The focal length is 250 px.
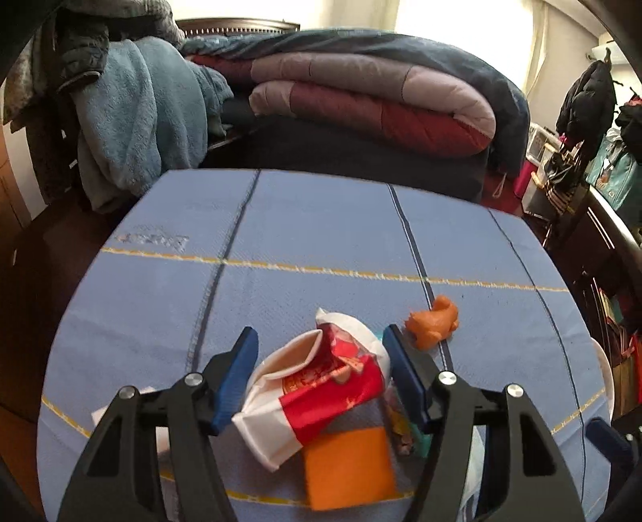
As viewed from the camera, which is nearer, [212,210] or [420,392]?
[420,392]

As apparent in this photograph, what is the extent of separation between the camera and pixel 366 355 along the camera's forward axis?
91mm

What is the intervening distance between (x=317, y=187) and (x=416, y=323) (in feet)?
0.621

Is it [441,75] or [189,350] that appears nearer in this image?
[189,350]

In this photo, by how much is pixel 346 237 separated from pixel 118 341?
8.12 inches

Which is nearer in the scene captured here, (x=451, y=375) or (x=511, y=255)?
(x=451, y=375)

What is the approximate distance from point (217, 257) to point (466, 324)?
20.6 centimetres

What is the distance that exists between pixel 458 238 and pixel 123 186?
1.627 ft

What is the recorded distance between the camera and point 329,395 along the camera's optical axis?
0.079 meters

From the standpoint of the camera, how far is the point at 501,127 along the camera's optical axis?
0.306 meters

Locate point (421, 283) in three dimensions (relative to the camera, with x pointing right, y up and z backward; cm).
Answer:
(8.2, -1.4, -19.2)

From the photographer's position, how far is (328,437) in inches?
3.27

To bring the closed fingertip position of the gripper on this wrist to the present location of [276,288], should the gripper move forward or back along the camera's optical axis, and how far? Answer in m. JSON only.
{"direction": "forward", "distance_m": 0.043}

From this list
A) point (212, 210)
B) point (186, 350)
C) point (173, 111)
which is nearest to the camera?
point (186, 350)

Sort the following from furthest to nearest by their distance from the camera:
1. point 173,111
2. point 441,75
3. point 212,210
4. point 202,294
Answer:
point 173,111 → point 441,75 → point 212,210 → point 202,294

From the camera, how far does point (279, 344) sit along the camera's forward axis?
0.475 feet

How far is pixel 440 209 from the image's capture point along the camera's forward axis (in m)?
0.277

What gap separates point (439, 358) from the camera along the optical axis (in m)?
0.147

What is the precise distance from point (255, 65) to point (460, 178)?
0.562m

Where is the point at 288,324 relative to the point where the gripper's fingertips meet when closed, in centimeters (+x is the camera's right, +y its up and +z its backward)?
(-2.1, -0.2, -2.5)

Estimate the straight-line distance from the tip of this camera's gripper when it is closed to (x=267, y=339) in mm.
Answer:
39

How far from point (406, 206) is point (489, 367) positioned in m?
0.193

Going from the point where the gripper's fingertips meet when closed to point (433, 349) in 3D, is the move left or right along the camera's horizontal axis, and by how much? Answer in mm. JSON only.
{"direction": "right", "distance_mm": 78}

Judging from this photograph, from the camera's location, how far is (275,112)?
496 mm

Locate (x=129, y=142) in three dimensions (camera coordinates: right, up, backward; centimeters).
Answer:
(-31.8, 20.4, -27.4)

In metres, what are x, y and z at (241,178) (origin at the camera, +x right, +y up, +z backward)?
(-0.095, 0.105, -0.270)

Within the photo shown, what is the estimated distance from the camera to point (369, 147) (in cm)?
43.6
